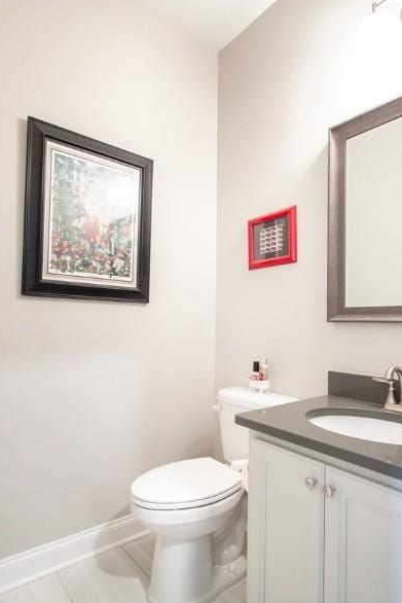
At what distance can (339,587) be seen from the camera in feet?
2.45

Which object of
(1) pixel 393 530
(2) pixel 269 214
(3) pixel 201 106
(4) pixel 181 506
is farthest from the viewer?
(3) pixel 201 106

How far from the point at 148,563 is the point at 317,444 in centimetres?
120

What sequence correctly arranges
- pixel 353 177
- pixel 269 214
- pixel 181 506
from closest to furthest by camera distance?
1. pixel 181 506
2. pixel 353 177
3. pixel 269 214

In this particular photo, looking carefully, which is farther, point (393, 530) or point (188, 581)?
point (188, 581)

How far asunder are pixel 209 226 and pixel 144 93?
0.74 meters

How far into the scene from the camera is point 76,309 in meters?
1.57

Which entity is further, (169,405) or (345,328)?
(169,405)

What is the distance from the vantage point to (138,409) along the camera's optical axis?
1.73 m

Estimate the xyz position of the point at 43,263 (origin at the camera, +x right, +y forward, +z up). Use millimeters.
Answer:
(-652, 1468, 150)

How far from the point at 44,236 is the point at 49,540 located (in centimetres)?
130

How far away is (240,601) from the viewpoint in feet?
4.16

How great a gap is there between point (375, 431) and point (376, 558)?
1.58 feet

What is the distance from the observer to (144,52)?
183 centimetres

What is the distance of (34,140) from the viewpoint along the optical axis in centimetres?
145

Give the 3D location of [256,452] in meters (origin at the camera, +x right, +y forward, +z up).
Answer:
(0.17, 1.00, -0.46)

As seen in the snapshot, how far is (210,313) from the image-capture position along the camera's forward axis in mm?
2038

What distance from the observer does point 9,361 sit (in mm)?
1394

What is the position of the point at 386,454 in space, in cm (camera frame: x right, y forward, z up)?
(40, 71, -33)

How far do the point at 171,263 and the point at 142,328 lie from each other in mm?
393

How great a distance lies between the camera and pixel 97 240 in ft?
5.29

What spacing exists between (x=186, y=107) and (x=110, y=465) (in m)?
1.94

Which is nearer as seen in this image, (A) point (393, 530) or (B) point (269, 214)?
(A) point (393, 530)
